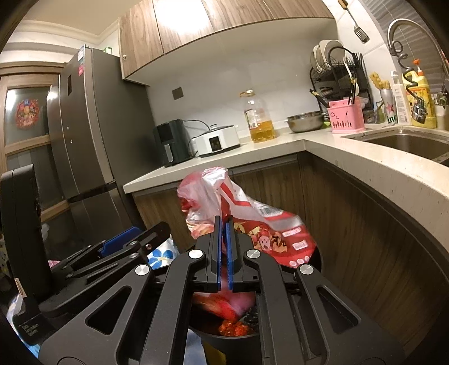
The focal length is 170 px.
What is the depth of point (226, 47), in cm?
95.4
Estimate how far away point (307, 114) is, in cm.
88.4
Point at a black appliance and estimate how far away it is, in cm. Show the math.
Position in the image: (170, 134)
Endpoints: (157, 147), (188, 137)
Span in the image = √((188 - 157)² + (147 - 137)²) = 33 px
Actual span ≈ 22.7 cm
Depth = focal length · actual span / span in the image = 170 · 22.7 / 33 = 116.9 cm
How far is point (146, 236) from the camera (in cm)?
12.8
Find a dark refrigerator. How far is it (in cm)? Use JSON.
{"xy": [100, 118], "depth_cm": 75.9}
